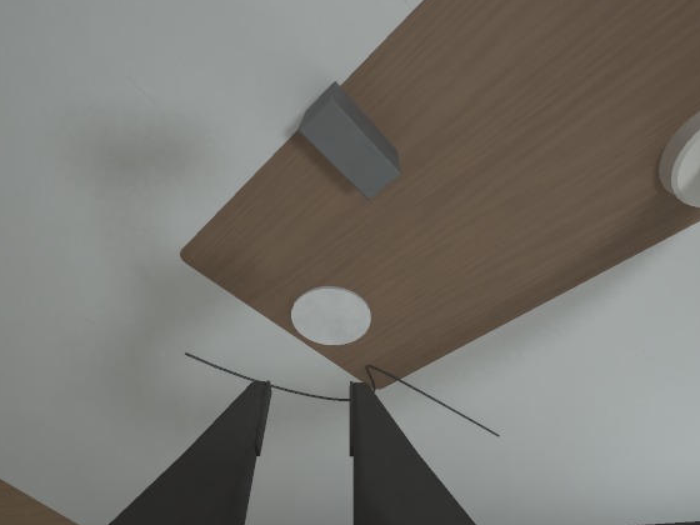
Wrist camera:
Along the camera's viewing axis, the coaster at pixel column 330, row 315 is 44.9 cm out.
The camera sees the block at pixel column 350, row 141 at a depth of 27.8 cm.
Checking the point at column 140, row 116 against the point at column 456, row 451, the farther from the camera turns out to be the point at column 456, row 451.
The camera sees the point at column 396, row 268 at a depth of 40.9 cm.
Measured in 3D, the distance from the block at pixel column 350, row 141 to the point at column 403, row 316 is 23.8 cm.
